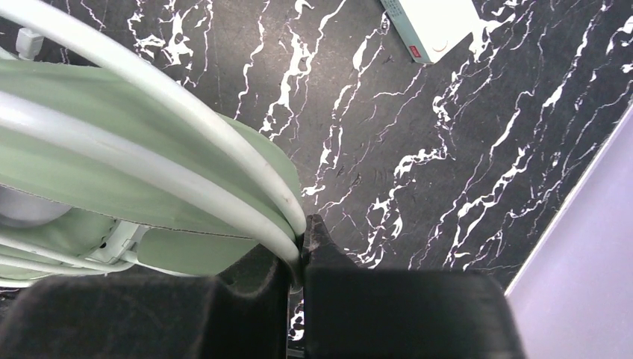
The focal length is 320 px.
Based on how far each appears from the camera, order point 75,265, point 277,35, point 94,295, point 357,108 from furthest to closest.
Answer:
point 357,108, point 277,35, point 75,265, point 94,295

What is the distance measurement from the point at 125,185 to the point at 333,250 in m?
0.06

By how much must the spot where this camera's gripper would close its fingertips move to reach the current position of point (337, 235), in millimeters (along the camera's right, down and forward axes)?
(31, 42, 218)

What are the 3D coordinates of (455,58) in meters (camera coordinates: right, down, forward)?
(0.141, -0.126, 0.327)

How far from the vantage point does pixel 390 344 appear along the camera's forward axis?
1.17 inches

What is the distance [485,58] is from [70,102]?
0.36 m

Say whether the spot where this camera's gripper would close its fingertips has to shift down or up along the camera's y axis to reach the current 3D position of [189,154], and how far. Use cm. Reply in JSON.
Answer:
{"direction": "up", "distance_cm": 2.6}

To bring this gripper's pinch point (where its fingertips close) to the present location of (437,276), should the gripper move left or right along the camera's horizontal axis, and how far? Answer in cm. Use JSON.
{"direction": "right", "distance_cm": 2.1}

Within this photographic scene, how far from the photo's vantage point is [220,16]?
0.27 metres

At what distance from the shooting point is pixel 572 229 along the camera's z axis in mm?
436

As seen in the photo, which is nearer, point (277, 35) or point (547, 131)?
point (277, 35)

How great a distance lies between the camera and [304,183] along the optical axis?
0.34 m

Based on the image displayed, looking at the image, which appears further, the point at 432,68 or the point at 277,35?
the point at 432,68

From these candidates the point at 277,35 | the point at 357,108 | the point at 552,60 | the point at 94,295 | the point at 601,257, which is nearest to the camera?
the point at 94,295

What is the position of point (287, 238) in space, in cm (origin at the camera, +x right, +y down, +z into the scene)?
(-0.9, 1.8, 10.5)

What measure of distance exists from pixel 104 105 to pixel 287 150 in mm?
231

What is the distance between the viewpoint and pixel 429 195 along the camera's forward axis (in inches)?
14.83

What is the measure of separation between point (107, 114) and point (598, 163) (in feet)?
1.76

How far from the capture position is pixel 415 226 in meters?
0.39

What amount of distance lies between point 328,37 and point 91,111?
0.24 m

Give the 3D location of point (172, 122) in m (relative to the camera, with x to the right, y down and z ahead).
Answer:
(-0.043, -0.018, 0.095)

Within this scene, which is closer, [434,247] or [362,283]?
[362,283]

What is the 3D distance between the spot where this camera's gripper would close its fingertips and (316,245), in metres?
0.05

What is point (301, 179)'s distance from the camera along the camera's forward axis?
0.33m

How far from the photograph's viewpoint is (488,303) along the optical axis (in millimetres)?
32

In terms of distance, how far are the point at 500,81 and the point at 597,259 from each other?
0.28 metres

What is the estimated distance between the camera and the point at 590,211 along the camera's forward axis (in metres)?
0.43
